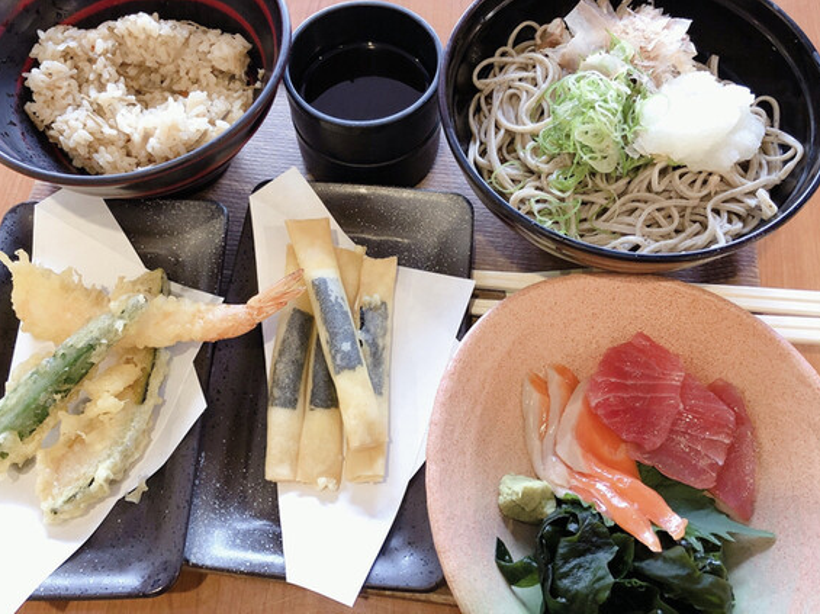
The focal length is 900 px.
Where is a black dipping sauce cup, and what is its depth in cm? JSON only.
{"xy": [365, 93], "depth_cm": 47.6}
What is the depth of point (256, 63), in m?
0.480
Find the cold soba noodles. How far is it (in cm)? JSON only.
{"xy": [626, 134], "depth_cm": 43.4}
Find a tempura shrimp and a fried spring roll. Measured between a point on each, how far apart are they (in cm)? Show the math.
Tempura shrimp: at (153, 327), depth ≈ 43.0 cm
Fried spring roll: at (327, 402), depth ≈ 43.2 cm
Offset in the image plane ≈ 9.1 cm
Depth offset = 43.2 - 43.0 = 0.2 cm
Total distance = sqrt(offset in the image plane^2 + depth offset^2) = sqrt(9.1^2 + 0.2^2) = 9.1 cm
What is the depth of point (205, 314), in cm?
43.0
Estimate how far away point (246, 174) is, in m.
0.507
